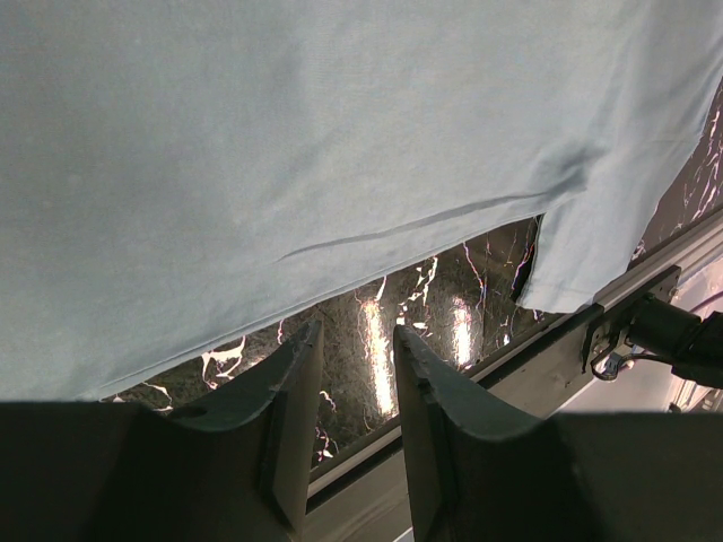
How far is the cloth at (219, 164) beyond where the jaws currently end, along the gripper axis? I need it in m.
0.083 meters
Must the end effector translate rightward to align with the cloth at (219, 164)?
no
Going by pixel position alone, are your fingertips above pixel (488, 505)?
yes
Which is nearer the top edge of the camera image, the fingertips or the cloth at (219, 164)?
the cloth at (219, 164)
